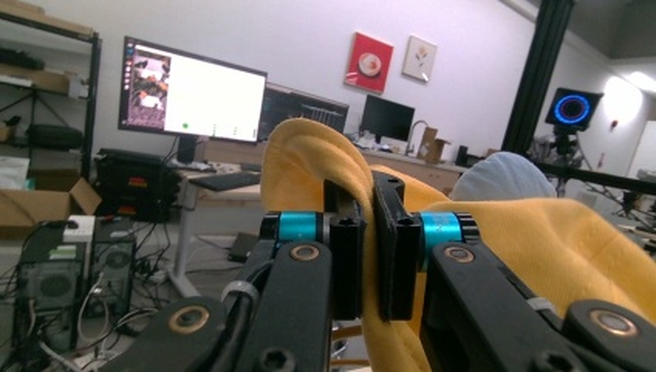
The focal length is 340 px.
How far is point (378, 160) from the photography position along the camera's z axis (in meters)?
3.07

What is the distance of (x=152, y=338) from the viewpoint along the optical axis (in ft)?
0.17

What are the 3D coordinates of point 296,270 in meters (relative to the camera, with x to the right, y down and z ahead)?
(-0.006, 0.017, 0.067)

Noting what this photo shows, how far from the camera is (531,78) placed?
4.286ft

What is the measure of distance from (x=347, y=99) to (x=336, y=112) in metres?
1.64

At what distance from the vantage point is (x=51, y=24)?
2047mm

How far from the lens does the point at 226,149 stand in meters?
2.38

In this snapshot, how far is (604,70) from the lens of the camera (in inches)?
212.04

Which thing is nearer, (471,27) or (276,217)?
(276,217)

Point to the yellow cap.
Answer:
[542,241]

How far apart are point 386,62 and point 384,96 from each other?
34.9 cm

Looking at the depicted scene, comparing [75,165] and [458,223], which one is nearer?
[458,223]

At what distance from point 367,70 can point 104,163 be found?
98.13 inches

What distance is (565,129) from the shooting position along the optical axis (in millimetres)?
1161

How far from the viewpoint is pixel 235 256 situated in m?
2.17

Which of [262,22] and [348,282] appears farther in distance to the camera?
[262,22]

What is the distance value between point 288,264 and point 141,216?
2.72 metres

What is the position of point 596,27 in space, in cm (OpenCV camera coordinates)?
(415.9, -242.2, 512.9)
